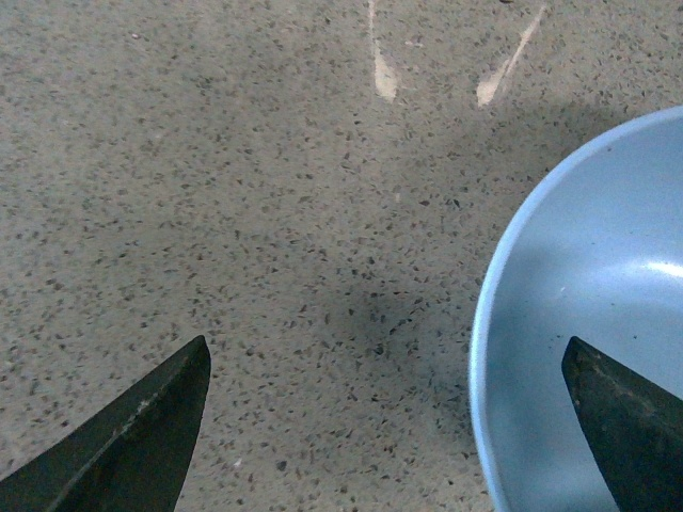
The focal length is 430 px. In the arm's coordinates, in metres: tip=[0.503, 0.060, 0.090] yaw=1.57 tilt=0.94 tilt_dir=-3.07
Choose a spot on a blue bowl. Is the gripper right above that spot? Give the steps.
Blue bowl: at (587, 266)
Going straight down, the gripper lands at: (376, 380)
Gap right in the image ≈ 0.071 m
Gap up in the image ≈ 0.037 m
Image right, in the arm's axes = (cos(yaw), sin(yaw)) = (cos(1.57), sin(1.57)) = (0.001, 1.000)
Image up, in the arm's axes = (-sin(yaw), cos(yaw)) = (-1.000, 0.001)
Move = gap right × image right + gap up × image up = 0.071 × (0.001, 1.000) + 0.037 × (-1.000, 0.001) = (-0.037, 0.071) m
Goal = tip + move = (0.503, 0.060) + (-0.037, 0.071) = (0.466, 0.131) m
Length of the move = √((-0.037)² + 0.071²) = 0.080 m
Lined up (within 0.02 m)? 0.080 ≥ 0.02, so no
